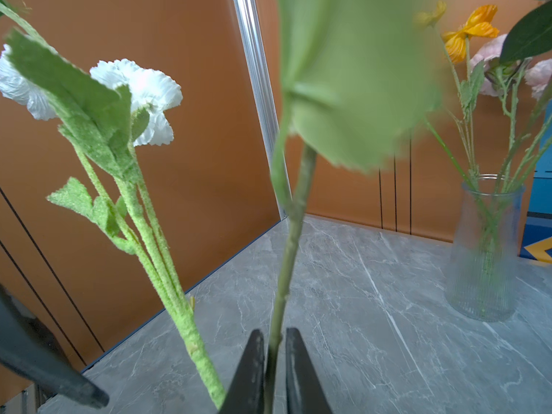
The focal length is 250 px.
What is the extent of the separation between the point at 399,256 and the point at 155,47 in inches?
27.57

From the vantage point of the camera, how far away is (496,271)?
1.209 feet

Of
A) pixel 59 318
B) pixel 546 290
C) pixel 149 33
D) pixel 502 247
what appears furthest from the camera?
pixel 149 33

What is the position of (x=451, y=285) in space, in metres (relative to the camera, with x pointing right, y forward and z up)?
(0.298, 0.423, -0.124)

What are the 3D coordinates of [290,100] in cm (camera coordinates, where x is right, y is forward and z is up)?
(0.4, 7.1, 2.9)

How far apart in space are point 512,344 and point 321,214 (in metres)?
0.533

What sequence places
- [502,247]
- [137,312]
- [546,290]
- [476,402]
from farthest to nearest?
1. [137,312]
2. [546,290]
3. [502,247]
4. [476,402]

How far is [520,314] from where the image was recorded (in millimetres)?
390

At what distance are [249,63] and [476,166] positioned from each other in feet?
2.039

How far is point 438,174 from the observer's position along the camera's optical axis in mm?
548

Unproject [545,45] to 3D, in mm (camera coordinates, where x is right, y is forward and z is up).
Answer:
(182, 164, 102)

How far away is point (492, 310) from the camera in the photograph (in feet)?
1.262

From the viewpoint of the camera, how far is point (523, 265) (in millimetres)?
465

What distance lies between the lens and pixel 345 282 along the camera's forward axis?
0.523 metres

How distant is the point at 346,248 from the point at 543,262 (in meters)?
0.364

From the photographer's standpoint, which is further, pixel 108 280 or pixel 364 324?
pixel 108 280

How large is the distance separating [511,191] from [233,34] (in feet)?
2.312

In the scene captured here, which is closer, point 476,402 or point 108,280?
point 476,402

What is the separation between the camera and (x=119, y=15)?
48.7 cm

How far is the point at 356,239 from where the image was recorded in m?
0.647

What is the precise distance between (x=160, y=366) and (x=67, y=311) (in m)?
0.229

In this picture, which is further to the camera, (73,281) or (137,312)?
(137,312)

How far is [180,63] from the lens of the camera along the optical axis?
58.5 centimetres
